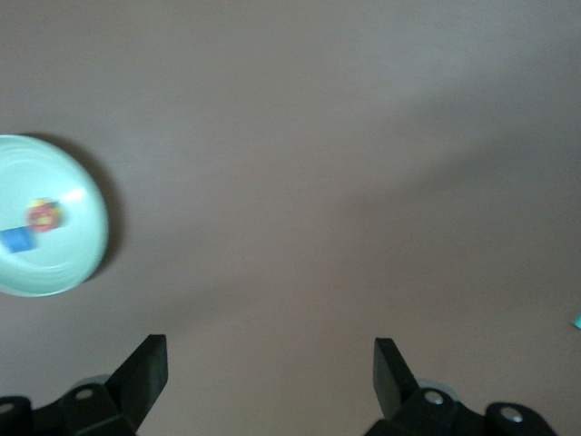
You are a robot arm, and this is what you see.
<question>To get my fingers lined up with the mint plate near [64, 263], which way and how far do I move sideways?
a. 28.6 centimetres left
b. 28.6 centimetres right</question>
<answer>a</answer>
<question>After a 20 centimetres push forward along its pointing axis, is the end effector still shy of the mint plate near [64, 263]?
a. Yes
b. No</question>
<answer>a</answer>
